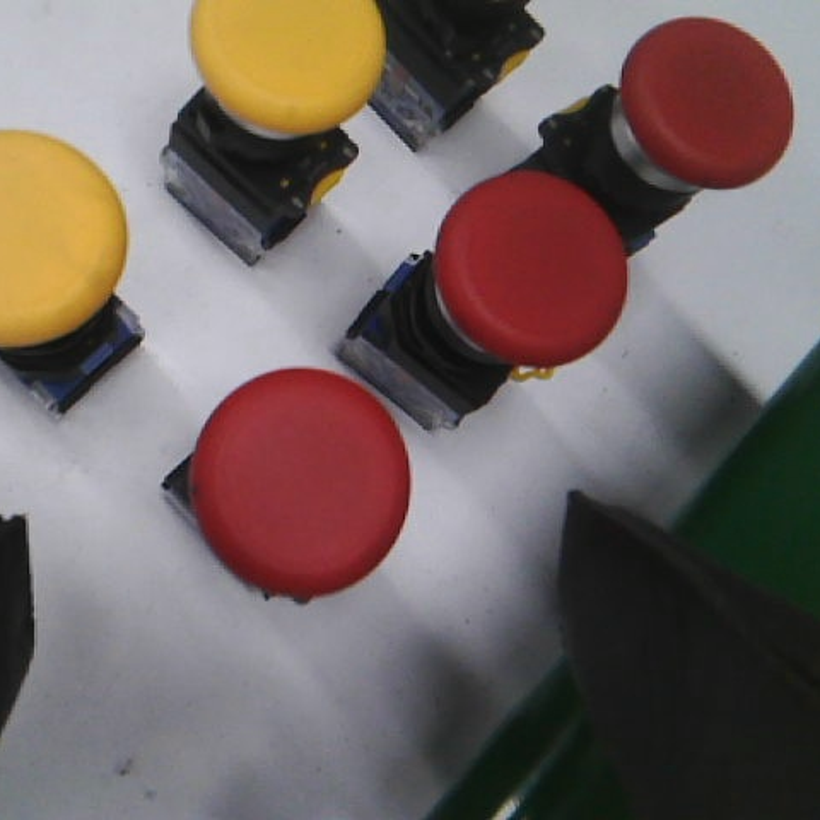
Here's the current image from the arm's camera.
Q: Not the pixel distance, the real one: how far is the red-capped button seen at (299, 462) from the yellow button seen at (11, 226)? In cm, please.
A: 6.3
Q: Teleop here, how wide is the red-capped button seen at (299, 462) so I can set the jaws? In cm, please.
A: 3.8
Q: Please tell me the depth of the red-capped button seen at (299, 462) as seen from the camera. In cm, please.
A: 14.0
